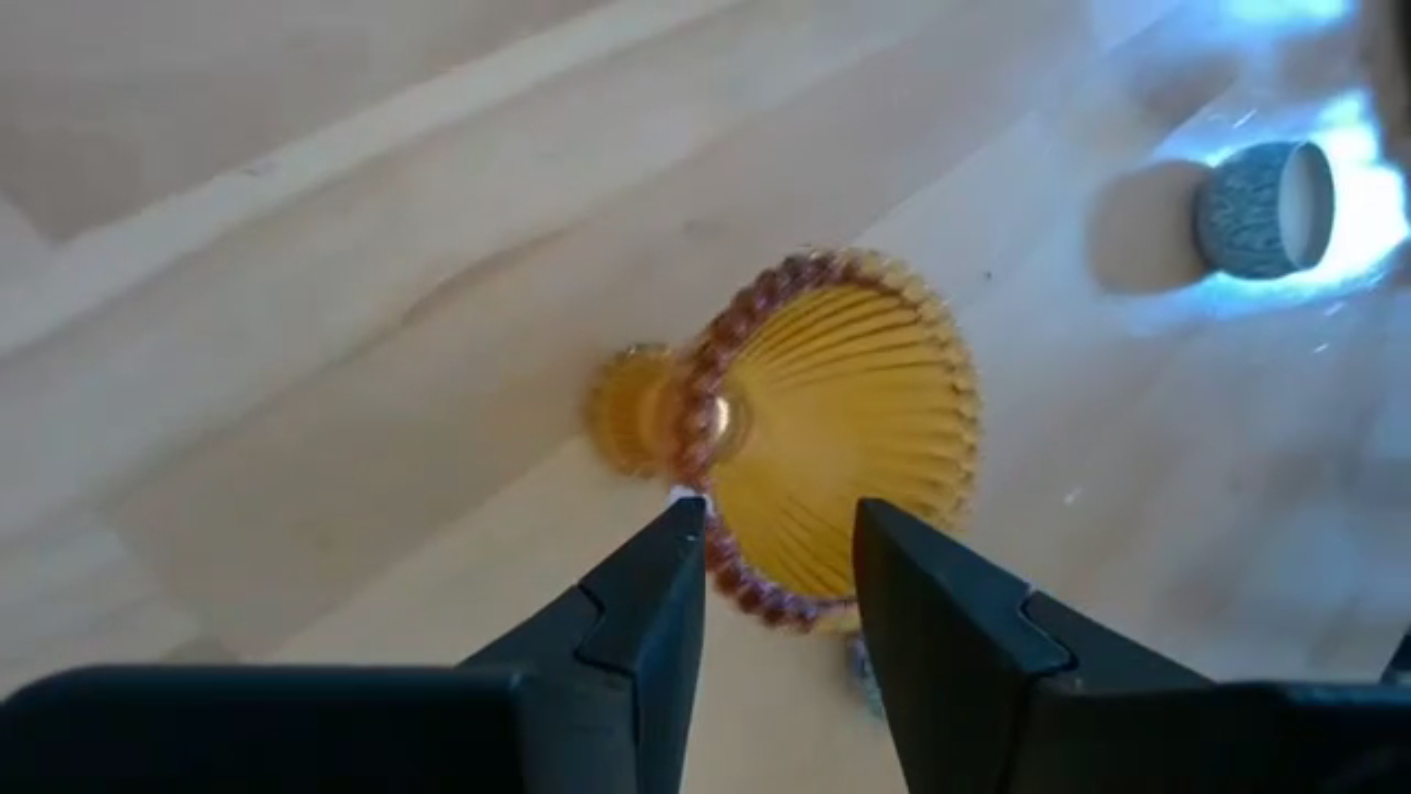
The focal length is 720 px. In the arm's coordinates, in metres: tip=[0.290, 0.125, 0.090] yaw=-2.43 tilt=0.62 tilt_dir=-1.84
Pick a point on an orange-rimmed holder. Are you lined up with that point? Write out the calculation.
Orange-rimmed holder: at (821, 353)
Going straight down, the gripper lands at: (566, 468)
Gap right in the picture ≈ 0.026 m
Gap up in the picture ≈ 0.028 m
Picture right, in the arm's axes = (cos(yaw), sin(yaw)) = (cos(-2.43), sin(-2.43)) = (-0.757, -0.653)
Picture up, in the arm's axes = (-sin(yaw), cos(yaw)) = (0.653, -0.757)
Move = gap right × picture right + gap up × picture up = 0.026 × (-0.757, -0.653) + 0.028 × (0.653, -0.757) = (-0.001, -0.038) m
New position = tip + move = (0.290, 0.125) + (-0.001, -0.038) = (0.289, 0.087) m
Distance to move = √((-0.001)² + (-0.038)²) = 0.038 m
Lined up (within 0.02 m)? 0.038 ≥ 0.02, so no
